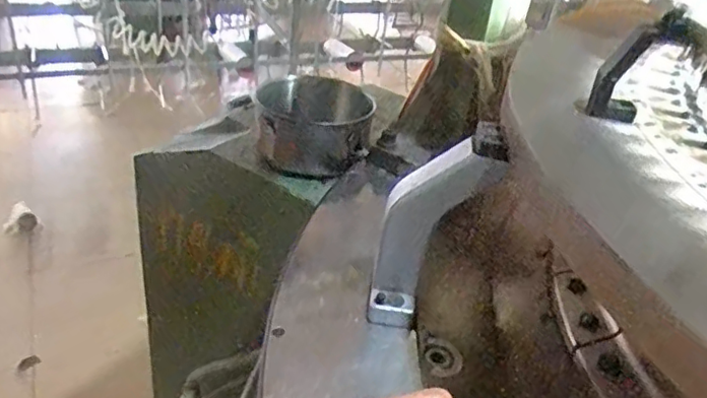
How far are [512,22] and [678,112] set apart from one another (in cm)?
23.4

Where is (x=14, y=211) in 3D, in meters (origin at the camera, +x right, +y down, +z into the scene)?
(-1.329, 0.050, 2.421)

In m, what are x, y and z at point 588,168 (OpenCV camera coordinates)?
(0.140, -0.018, 0.368)

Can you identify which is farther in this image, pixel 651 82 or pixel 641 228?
pixel 651 82

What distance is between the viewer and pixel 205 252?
87.8 cm

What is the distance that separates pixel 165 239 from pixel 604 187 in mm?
709

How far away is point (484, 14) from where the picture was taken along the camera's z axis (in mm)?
632

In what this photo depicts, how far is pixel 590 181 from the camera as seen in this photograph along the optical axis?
0.354 m

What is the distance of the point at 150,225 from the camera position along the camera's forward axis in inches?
36.30

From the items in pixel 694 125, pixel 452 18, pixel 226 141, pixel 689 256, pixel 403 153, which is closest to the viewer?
pixel 689 256

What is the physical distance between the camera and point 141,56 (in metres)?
2.083

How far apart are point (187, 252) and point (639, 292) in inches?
28.66

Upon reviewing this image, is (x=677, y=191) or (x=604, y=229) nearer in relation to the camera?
(x=604, y=229)

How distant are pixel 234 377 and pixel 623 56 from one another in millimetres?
613

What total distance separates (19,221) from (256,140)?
6.496 feet

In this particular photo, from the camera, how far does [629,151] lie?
397 millimetres

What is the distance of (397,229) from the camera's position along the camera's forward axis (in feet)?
1.599

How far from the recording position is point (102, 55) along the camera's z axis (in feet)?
7.577

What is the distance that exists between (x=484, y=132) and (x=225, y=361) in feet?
1.817

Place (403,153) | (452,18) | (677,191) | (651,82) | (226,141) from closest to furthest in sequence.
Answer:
(677,191) → (651,82) → (452,18) → (403,153) → (226,141)

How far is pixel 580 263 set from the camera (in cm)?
30.7

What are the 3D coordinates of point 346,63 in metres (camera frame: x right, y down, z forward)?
(-0.029, -0.586, 2.667)

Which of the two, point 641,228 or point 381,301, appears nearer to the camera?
point 641,228
